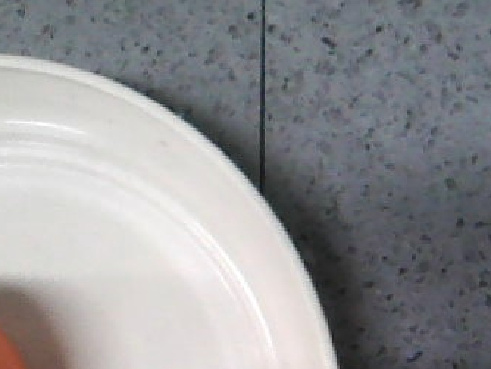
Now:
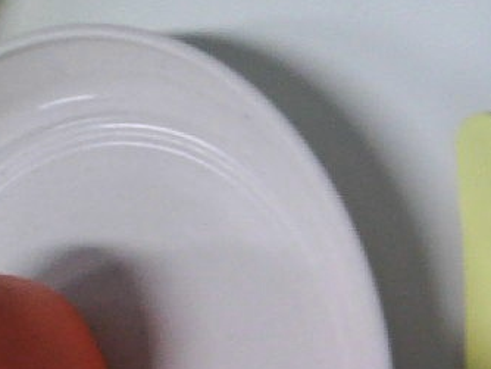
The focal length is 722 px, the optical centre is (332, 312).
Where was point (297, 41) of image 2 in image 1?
out of view
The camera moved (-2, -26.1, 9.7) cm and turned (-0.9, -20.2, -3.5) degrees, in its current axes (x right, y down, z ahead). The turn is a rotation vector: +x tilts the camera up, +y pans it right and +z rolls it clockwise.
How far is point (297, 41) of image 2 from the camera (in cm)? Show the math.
In image 1: out of view, so can't triangulate
Depth by eye ≈ 18.4 cm
